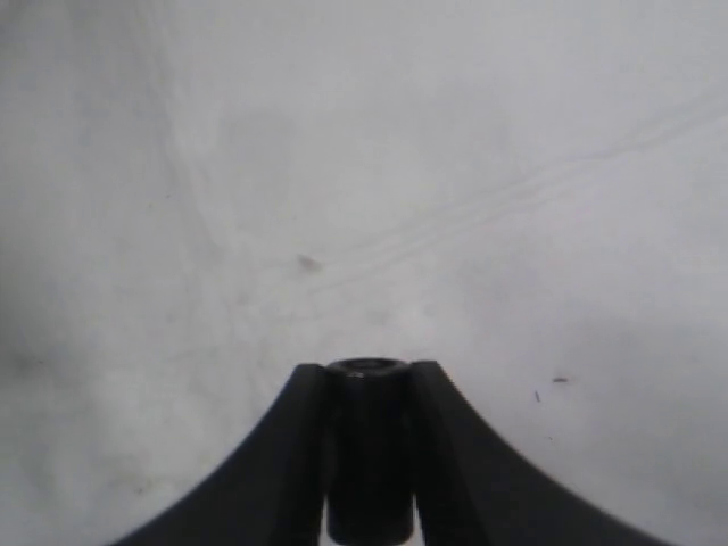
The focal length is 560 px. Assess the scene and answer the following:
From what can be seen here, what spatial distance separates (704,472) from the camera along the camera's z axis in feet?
0.626

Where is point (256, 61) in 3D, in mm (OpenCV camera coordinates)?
(-46, -80, 239)

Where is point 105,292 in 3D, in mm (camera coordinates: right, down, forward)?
(-110, 19, 238)

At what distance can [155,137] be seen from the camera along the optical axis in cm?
24.3

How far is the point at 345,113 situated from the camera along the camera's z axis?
9.05 inches

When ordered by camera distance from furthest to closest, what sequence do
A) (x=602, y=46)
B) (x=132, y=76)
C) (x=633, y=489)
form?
1. (x=132, y=76)
2. (x=602, y=46)
3. (x=633, y=489)

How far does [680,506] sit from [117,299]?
0.226 meters

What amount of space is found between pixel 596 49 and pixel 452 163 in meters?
0.069

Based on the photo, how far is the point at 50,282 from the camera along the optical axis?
0.243m

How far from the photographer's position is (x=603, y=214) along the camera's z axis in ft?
0.681

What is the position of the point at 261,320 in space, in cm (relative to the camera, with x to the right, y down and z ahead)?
(-4.2, 2.9, 22.5)

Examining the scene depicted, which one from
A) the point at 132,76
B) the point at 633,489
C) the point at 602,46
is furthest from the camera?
the point at 132,76

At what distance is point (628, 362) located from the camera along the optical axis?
200 millimetres

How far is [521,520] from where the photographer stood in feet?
0.210

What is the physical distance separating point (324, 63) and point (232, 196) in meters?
0.068

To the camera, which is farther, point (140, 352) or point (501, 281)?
point (140, 352)

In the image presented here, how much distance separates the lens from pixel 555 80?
0.217 m

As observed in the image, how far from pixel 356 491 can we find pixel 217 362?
132mm

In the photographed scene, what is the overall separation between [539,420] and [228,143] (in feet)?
0.540

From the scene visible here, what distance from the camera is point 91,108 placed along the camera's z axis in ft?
0.820

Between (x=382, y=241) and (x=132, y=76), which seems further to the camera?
(x=132, y=76)

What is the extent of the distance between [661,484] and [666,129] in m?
0.126

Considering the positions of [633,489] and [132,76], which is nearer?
[633,489]
